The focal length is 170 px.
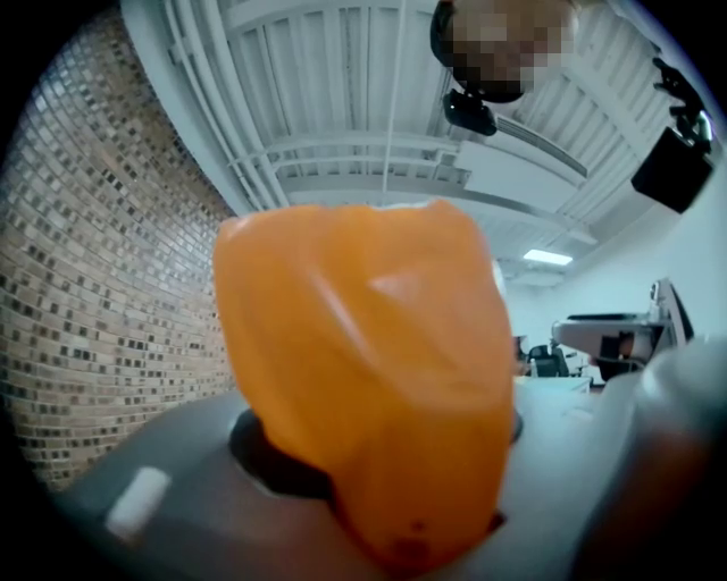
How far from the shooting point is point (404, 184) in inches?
60.79

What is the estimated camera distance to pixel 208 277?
1.076 m

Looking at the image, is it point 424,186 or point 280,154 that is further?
point 424,186

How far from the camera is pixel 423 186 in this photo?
153.9 centimetres

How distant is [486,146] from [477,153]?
94 mm

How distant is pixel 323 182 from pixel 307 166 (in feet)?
0.770

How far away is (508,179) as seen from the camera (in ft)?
3.771

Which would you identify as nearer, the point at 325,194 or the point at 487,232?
the point at 325,194

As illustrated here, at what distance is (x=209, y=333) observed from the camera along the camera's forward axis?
106.7 cm

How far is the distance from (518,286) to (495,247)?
1.304 metres

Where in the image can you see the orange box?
(364,373)

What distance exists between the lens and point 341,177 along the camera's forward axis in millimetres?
1550

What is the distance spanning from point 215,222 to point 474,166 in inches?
87.05

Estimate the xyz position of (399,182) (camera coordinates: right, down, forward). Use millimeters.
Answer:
(322, -1077, 1551)

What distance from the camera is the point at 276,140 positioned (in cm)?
111.2

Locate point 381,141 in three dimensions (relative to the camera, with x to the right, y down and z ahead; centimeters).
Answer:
(10.4, -111.3, 105.4)

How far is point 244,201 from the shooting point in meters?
1.368
